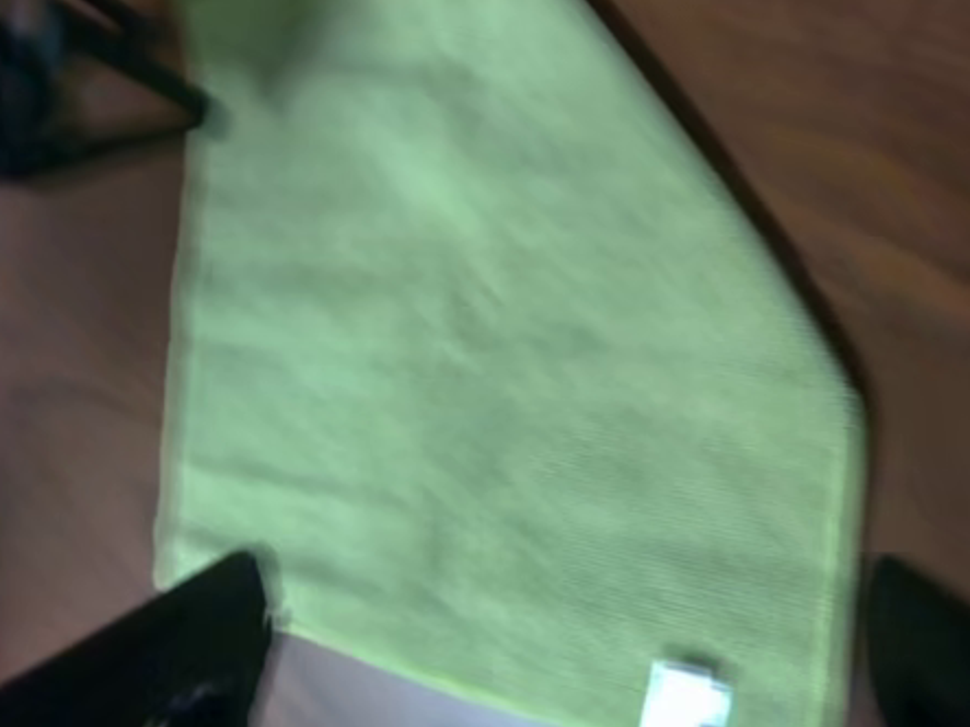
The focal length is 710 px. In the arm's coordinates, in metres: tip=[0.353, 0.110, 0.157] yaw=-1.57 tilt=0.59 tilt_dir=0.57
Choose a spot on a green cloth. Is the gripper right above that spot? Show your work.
Green cloth: pixel (515, 408)
Where the gripper would land: (719, 473)
Offset right in the picture ~ -0.079 m
Offset up in the picture ~ 0.022 m
Picture right, in the arm's axes = (cos(yaw), sin(yaw)) = (cos(-1.57), sin(-1.57)) = (0.001, -1.000)
Picture up, in the arm's axes = (-sin(yaw), cos(yaw)) = (1.000, 0.001)
Move = offset right * picture right + offset up * picture up = -0.079 * (0.001, -1.000) + 0.022 * (1.000, 0.001) = (0.022, 0.079) m
Target = tip + move = (0.353, 0.110) + (0.022, 0.079) = (0.375, 0.189) m
Length of the move = sqrt(0.022**2 + 0.079**2) = 0.082 m
Lined up (within 0.02 m)? 0.082 >= 0.02, so no
